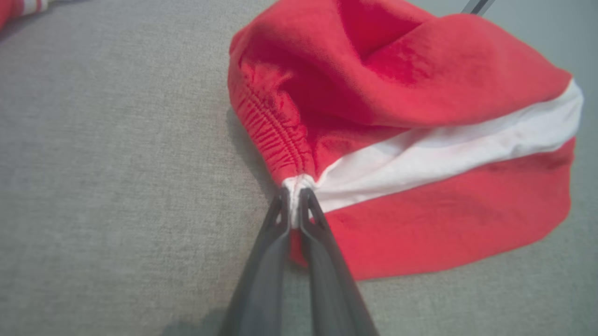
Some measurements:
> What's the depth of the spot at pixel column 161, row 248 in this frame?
3.7 inches
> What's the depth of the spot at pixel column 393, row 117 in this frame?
3.6 inches
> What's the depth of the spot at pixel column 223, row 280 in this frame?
3.7 inches
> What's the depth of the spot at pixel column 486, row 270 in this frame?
5.1 inches
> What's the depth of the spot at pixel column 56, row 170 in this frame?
3.8 inches
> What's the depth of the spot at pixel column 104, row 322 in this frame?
3.1 inches
